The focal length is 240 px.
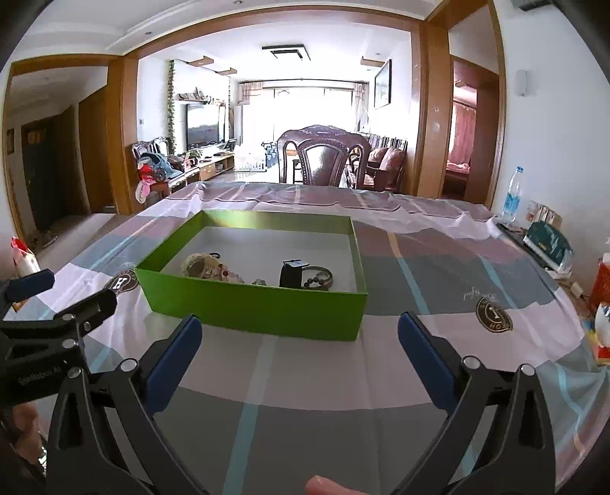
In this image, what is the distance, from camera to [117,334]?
22.3 centimetres

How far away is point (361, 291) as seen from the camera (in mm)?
251

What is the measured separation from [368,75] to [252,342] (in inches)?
228.43

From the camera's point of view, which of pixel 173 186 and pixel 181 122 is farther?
pixel 181 122

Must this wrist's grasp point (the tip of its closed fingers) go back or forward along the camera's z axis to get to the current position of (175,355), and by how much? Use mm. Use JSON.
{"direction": "back", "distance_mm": 53}

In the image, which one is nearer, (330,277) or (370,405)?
(370,405)

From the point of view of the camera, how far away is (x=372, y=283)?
1.156ft

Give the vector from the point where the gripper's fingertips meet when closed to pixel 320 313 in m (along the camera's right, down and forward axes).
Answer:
(0.018, 0.031, 0.105)

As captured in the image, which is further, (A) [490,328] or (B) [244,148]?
(B) [244,148]

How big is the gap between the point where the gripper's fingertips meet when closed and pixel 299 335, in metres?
0.140

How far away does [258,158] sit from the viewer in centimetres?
479.5

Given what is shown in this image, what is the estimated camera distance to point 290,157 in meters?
1.124

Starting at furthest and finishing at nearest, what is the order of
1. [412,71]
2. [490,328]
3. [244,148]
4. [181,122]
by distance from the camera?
1. [244,148]
2. [181,122]
3. [412,71]
4. [490,328]

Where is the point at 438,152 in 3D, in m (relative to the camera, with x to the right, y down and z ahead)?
(1.334, -0.927, 1.874)

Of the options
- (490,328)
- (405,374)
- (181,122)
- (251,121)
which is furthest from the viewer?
(251,121)

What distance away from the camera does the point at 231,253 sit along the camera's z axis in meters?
0.409

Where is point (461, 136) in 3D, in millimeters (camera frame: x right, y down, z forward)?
(4094, -2857, 4486)

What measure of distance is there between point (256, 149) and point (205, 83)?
1.925 m

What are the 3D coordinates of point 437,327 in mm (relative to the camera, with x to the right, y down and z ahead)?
(183, 107, 265)

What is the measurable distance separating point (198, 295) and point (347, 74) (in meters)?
5.843

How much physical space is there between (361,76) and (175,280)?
232.32 inches

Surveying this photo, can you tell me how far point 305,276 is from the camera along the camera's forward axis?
14.13 inches

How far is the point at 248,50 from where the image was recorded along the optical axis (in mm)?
2967

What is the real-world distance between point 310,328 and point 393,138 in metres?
3.382

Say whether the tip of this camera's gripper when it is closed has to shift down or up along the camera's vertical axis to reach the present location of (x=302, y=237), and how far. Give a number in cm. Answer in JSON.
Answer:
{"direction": "up", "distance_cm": 5.5}

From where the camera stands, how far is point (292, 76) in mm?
4631

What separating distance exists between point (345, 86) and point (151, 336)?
6240 mm
